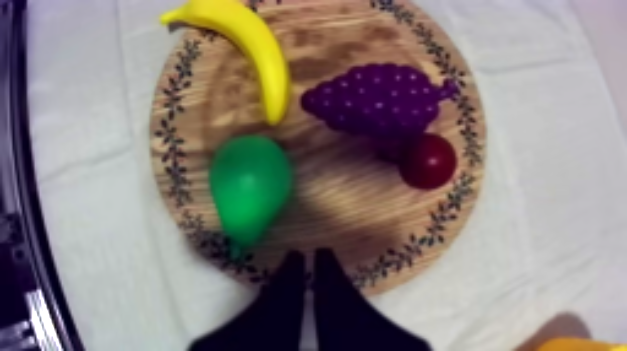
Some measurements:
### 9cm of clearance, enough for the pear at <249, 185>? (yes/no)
yes

